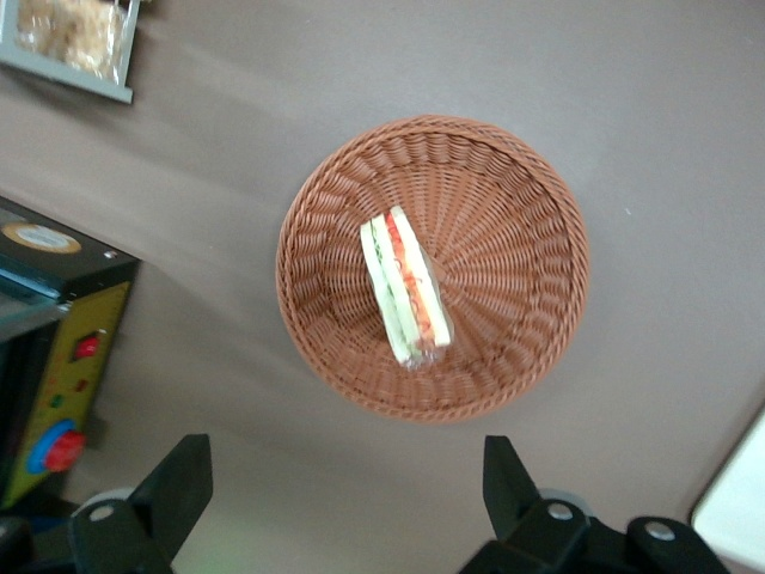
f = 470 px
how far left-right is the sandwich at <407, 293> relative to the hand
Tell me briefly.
Just about 0.032 metres right.
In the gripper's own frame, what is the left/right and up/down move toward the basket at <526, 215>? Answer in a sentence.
You'd go 0.154 metres right and 0.078 metres up.
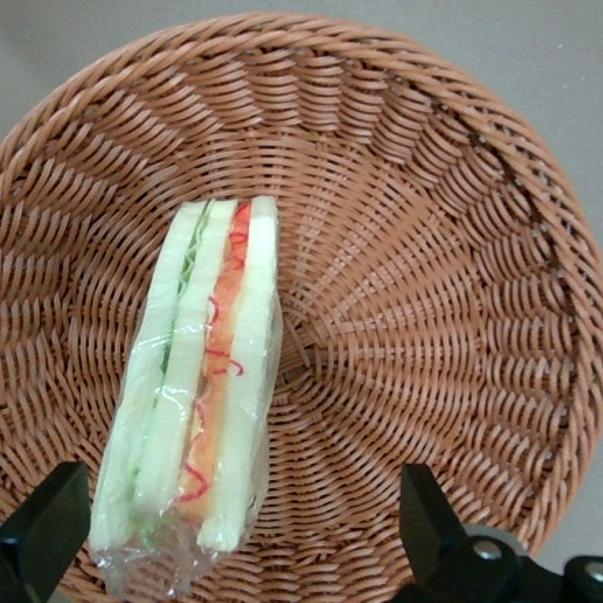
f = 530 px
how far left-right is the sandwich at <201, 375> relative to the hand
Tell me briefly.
Just about 0.019 metres left.
